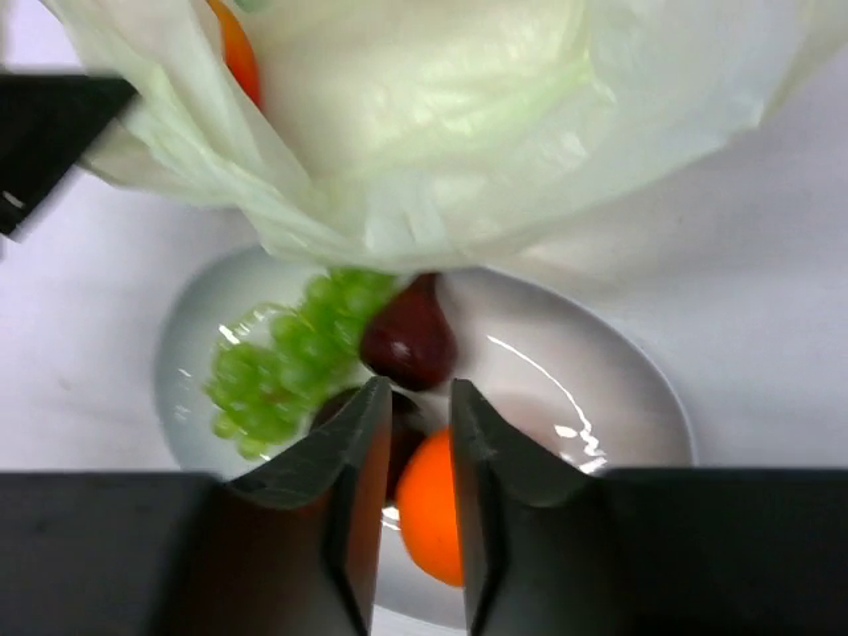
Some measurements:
Prompt: do i go right to grab the white plate at pixel (636,399)?
Response: yep

Prompt: How far does the white plate at pixel (636,399) lie from the point of view of this shot (inches)?
Response: 10.0in

Prompt: I want to know the distance between the gripper fingertips and the maroon ball at pixel (408,342). (Unit: inches)
Response: 4.1in

